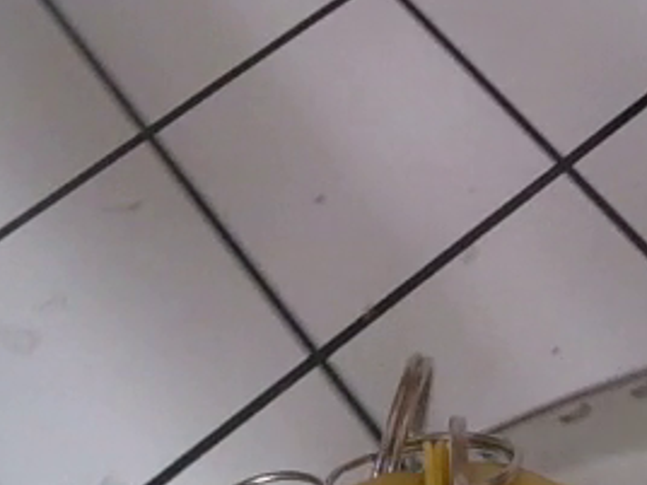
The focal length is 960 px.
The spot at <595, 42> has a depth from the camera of 32.0 centimetres.
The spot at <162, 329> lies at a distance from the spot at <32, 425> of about 4.7 centimetres.
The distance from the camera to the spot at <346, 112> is 32.4 centimetres.
